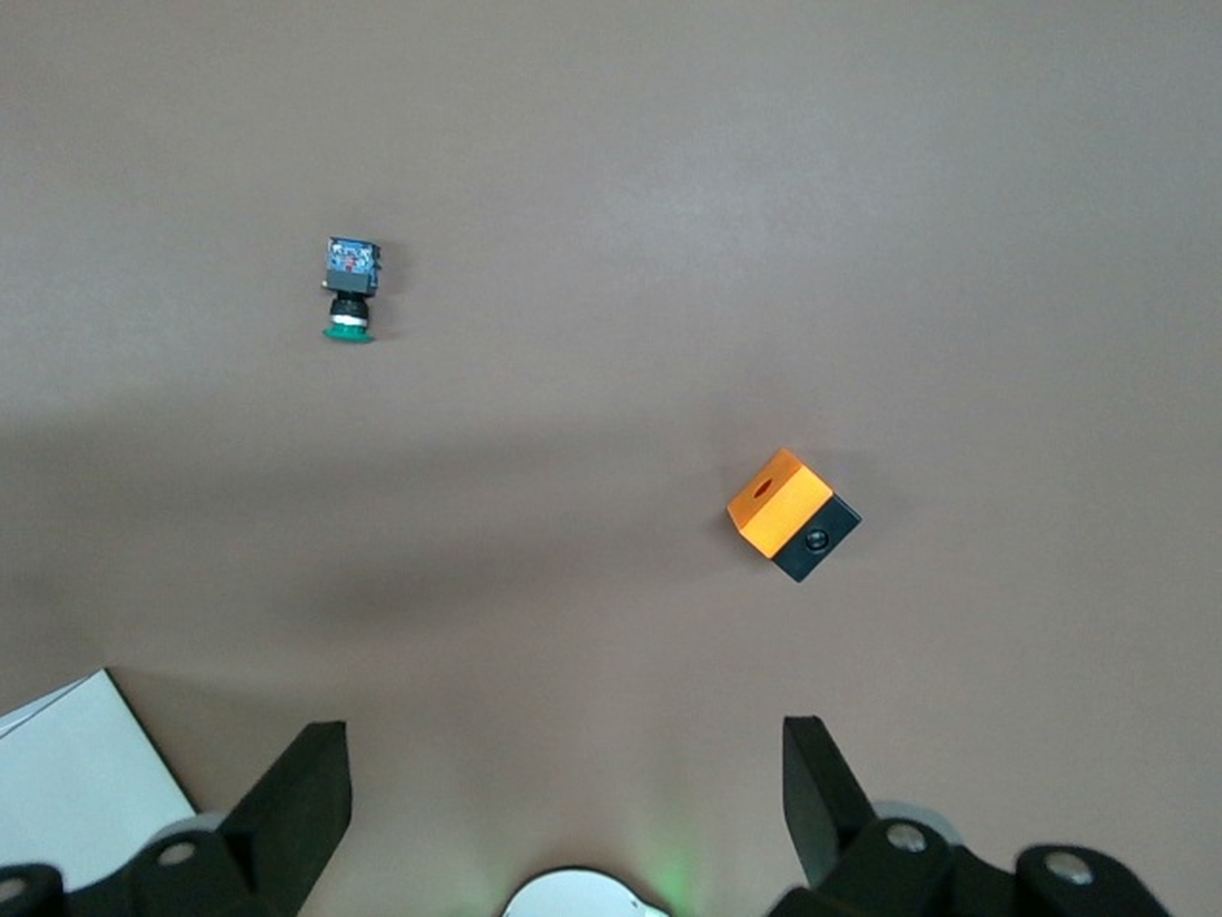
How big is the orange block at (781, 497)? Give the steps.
True size ≈ 7.0 cm
Edges: (743, 535), (808, 471)
Size in pixels = sqrt((808 - 743)^2 + (535 - 471)^2) = 91 px
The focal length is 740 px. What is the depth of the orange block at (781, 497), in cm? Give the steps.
Depth = focal length * true size / size in pixels = 740 * 7.0 / 91 = 56.9 cm
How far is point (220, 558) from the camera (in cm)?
65.9
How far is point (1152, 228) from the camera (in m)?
0.59
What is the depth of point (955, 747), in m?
0.69
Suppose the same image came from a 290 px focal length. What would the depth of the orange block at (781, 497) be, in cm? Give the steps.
Depth = focal length * true size / size in pixels = 290 * 7.0 / 91 = 22.3 cm
